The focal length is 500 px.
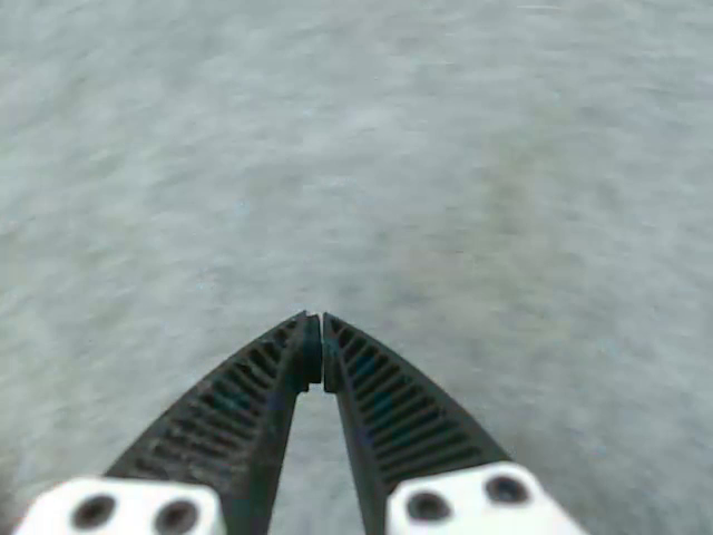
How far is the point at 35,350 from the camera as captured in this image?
0.591ft

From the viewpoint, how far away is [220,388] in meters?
0.102

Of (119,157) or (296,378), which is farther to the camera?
(119,157)

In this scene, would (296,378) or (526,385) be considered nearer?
(296,378)

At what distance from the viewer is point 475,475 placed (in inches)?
3.04

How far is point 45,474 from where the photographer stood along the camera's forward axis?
168mm

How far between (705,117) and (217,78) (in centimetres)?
22.7

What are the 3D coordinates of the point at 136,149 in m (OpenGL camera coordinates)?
(-0.088, 0.046, -0.209)

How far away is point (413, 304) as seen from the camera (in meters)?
0.197

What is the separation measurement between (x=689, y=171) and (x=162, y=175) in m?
0.230

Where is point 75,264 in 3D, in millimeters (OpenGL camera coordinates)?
(-104, -1, -191)

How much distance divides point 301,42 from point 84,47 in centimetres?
9.5

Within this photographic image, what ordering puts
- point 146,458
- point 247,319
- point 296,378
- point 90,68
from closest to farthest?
1. point 146,458
2. point 296,378
3. point 247,319
4. point 90,68

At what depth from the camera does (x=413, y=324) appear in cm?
19.5

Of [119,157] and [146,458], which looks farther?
[119,157]

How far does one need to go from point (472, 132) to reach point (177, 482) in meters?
0.192

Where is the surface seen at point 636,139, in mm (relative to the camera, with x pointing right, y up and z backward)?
(130, 55, -231)

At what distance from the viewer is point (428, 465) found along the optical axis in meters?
0.084

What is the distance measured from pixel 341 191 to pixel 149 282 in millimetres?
83

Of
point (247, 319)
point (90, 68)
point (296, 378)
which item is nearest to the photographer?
point (296, 378)

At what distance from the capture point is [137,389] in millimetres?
179

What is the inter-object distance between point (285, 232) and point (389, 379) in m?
0.108

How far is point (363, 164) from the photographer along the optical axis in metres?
0.216
